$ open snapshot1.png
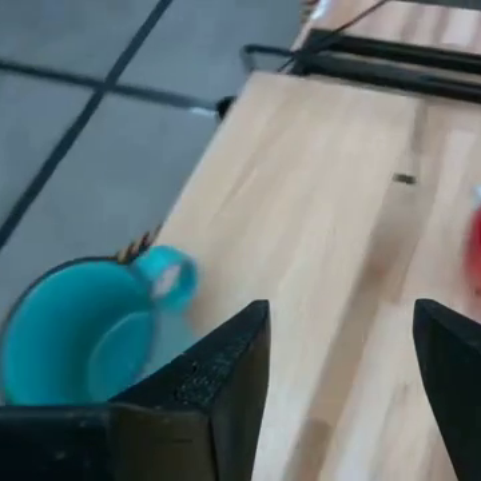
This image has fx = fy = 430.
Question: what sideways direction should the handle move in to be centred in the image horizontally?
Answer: right

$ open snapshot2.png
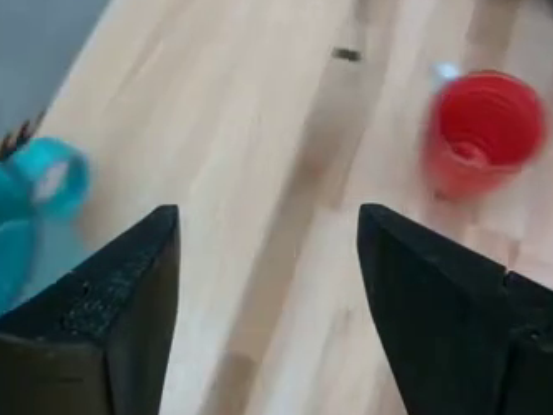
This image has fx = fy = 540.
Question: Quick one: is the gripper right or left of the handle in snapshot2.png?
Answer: right

